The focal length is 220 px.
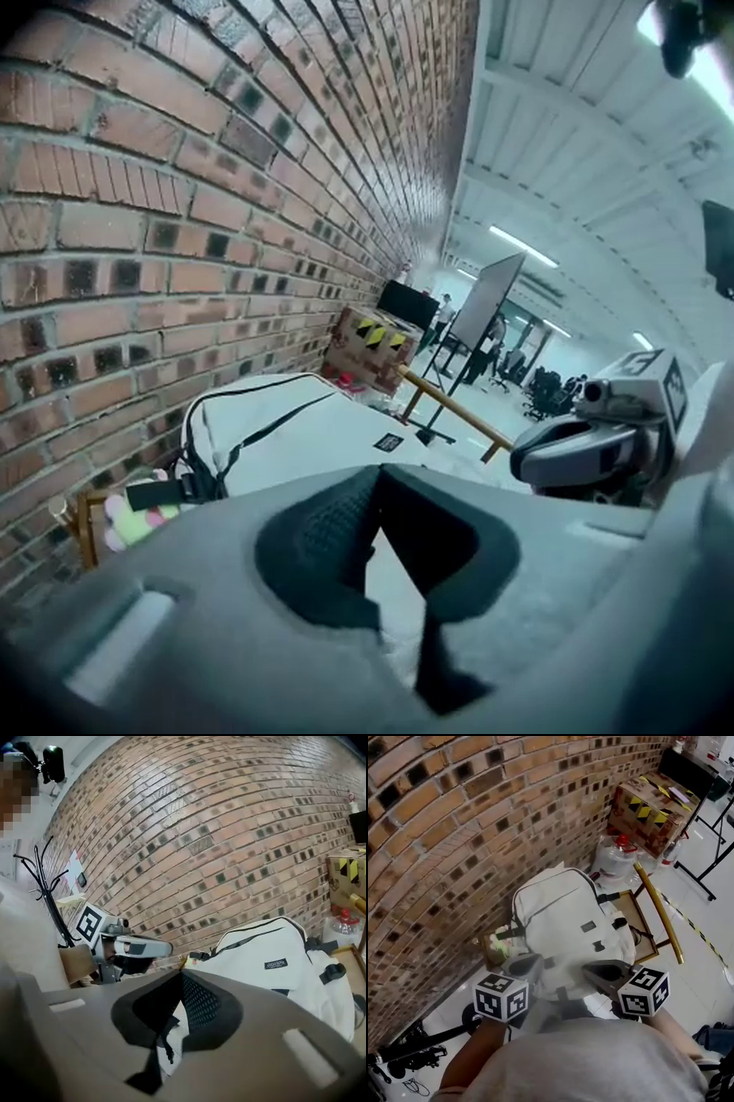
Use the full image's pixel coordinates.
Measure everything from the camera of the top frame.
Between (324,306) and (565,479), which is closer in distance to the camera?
(565,479)

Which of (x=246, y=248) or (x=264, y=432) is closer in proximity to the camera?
(x=264, y=432)

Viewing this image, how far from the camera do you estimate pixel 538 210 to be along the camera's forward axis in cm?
184.5

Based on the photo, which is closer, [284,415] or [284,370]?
[284,415]

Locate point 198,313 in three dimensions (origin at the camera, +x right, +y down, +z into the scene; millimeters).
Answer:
(-315, -98, 344)

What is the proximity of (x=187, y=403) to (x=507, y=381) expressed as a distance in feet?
16.339

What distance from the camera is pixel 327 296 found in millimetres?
799

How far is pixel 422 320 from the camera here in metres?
1.491

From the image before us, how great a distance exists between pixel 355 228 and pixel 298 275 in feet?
1.005

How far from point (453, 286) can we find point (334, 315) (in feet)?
11.517

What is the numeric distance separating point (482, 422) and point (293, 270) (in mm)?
611

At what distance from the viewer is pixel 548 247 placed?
8.509ft

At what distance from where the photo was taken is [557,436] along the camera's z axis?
0.148 meters

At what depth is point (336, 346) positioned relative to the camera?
3.484 feet

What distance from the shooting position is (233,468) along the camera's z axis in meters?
0.226

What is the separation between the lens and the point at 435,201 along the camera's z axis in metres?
1.514

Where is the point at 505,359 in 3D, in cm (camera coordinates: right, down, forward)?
(284.9, -15.5, 397.3)
